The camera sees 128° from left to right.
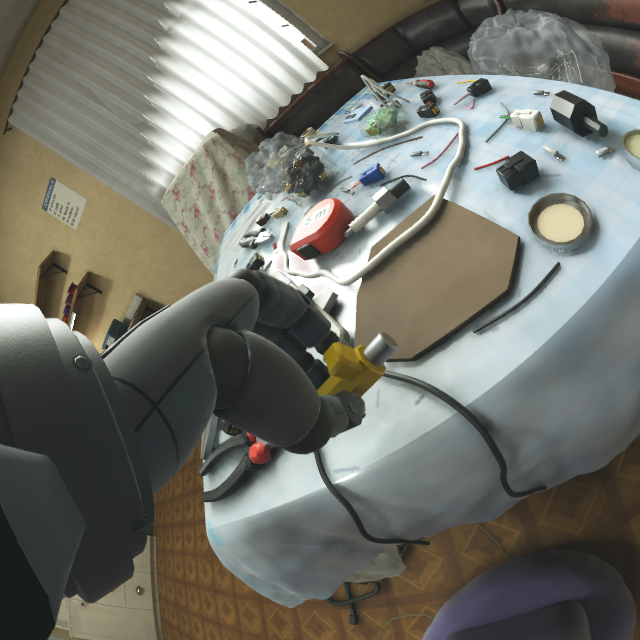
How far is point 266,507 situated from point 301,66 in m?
1.484

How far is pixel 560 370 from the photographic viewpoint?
0.370 feet

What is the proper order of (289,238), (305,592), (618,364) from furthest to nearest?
(289,238)
(305,592)
(618,364)

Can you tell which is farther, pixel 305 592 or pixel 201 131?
pixel 201 131

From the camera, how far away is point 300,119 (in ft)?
3.388

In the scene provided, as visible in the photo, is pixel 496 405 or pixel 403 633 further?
pixel 403 633

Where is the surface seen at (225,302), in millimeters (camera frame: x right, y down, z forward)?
(-29, -5, 85)

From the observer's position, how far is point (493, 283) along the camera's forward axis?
15.0 cm

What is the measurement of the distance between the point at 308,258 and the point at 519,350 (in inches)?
9.48

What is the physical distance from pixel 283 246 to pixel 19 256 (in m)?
2.312

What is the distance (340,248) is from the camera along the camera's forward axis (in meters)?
0.298

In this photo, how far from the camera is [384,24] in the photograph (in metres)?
0.827

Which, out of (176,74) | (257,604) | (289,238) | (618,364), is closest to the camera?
(618,364)

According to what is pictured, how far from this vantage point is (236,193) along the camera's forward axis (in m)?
0.898

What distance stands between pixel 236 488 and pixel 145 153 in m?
1.483

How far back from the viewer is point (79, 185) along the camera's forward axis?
109.6cm

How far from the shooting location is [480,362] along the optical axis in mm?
142

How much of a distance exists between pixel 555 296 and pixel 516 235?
0.050m

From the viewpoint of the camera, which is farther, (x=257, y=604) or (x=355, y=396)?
(x=257, y=604)

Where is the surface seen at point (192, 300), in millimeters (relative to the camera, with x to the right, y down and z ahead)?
(-38, -6, 78)

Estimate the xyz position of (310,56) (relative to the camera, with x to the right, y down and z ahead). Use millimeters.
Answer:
(-42, -1160, 881)

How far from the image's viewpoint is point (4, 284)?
4.240 ft

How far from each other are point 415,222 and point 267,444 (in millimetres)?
225
